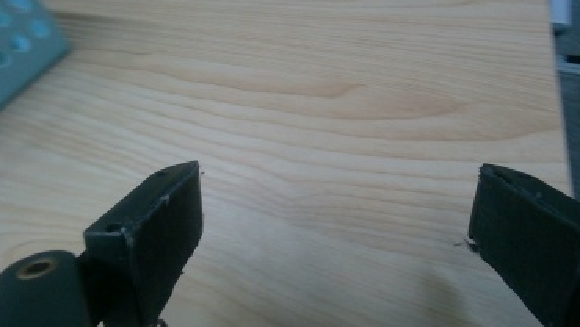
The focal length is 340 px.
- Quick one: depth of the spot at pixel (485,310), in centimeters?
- I'd say 10.3 centimeters.
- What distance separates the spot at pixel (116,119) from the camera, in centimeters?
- Approximately 18.1 centimeters.
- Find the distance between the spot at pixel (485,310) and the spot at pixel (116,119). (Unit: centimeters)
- Just about 18.3 centimeters.
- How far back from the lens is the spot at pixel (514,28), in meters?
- Roughly 0.192 meters from the viewpoint.
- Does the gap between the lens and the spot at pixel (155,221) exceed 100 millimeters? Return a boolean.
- False
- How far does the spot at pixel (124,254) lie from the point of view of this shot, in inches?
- 2.5 inches from the camera.
